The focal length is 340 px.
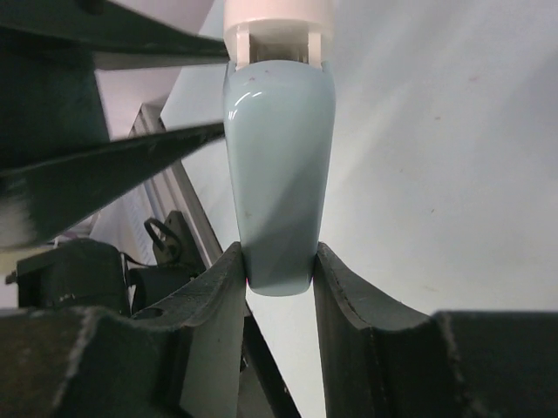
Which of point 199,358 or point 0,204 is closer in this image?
point 199,358

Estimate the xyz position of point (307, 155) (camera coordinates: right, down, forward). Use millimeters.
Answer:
(7, -15, 93)

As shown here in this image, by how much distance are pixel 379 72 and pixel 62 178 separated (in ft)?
0.676

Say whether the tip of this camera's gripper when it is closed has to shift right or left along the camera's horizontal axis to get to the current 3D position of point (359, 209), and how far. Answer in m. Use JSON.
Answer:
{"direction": "right", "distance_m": 0.054}

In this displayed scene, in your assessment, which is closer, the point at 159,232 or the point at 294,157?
the point at 294,157

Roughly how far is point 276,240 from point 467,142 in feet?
0.451

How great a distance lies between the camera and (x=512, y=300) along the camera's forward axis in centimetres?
16.8

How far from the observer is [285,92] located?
0.266ft

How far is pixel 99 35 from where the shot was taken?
112mm

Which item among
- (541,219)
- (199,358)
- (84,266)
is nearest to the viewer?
(199,358)

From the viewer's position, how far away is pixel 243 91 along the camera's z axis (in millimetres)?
82

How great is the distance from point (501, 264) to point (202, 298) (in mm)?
158

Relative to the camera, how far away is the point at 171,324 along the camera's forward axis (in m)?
0.066

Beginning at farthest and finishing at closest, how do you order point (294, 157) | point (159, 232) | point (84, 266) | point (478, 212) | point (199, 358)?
point (159, 232) → point (84, 266) → point (478, 212) → point (294, 157) → point (199, 358)

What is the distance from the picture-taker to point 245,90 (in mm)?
82

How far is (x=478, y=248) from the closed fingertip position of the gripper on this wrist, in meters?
0.111

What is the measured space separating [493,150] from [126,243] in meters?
0.500

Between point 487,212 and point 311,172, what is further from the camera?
point 487,212

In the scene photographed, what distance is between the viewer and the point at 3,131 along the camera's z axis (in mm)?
101

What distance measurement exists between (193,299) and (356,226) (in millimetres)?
169

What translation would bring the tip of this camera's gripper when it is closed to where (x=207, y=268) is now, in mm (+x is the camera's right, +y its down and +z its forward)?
(-78, 43, 205)

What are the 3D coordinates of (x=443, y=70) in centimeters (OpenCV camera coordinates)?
(9.7, -8.5, 20.5)

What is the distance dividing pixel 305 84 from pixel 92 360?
7.0 centimetres

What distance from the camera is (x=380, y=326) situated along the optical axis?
6.1 cm

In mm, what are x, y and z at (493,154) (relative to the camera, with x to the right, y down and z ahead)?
(113, -31, 181)

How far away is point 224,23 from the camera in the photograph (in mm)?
92

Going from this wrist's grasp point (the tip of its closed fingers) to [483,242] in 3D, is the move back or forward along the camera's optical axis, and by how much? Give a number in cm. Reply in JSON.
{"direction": "forward", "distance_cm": 3.1}
